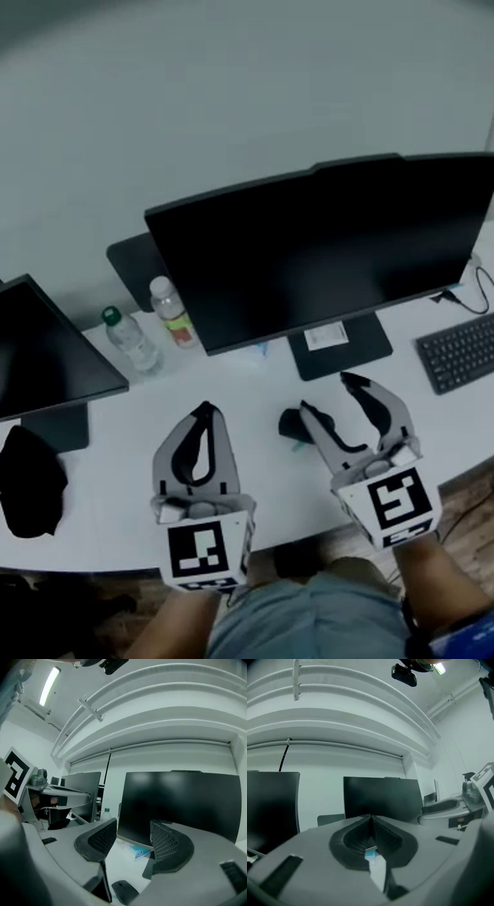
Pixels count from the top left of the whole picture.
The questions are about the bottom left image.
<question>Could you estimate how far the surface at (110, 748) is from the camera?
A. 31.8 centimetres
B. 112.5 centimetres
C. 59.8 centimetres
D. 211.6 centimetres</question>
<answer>B</answer>
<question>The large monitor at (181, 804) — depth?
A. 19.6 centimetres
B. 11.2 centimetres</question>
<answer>A</answer>
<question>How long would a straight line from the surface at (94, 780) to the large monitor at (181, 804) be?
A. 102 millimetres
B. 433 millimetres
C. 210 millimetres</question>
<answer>B</answer>
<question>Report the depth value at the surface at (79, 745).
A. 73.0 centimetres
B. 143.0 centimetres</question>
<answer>B</answer>
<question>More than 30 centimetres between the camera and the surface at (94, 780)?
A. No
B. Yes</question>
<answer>B</answer>
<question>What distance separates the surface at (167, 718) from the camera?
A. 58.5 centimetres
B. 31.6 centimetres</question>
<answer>A</answer>
